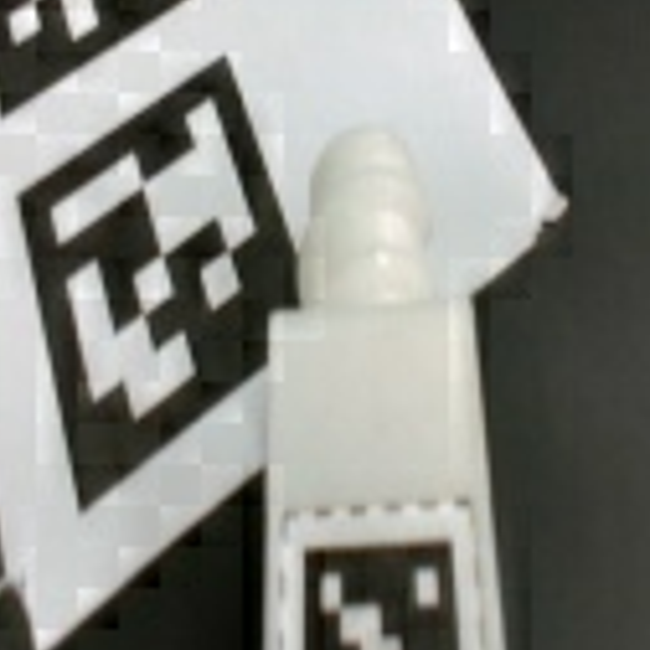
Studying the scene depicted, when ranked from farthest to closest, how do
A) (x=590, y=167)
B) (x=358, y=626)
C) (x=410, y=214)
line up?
(x=590, y=167), (x=410, y=214), (x=358, y=626)

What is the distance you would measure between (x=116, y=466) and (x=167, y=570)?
0.02 metres

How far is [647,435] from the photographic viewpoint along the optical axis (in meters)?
0.14

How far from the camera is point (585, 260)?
158 mm

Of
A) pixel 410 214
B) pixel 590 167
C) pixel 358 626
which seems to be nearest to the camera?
pixel 358 626

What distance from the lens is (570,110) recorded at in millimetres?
171

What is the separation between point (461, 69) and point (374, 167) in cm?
5.0

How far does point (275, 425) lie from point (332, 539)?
0.51 inches

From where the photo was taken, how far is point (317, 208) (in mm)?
137

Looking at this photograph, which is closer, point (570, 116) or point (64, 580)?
point (64, 580)

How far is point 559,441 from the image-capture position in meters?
0.15

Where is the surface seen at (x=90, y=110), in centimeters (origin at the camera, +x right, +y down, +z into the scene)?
(-5.2, -2.7, 17.9)

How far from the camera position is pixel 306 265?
0.14m

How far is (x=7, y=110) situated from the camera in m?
0.18

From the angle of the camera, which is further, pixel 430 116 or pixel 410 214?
pixel 430 116

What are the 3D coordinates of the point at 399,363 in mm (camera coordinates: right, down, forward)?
(11, 3, 117)

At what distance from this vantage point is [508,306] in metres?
0.16

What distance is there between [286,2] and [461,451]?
0.314 ft

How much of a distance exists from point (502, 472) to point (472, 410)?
33 millimetres

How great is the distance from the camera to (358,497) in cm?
11.1

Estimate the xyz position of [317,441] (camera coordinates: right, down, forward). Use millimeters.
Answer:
(-1, 9, 114)

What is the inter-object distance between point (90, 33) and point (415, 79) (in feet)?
0.25

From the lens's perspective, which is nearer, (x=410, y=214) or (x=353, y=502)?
(x=353, y=502)
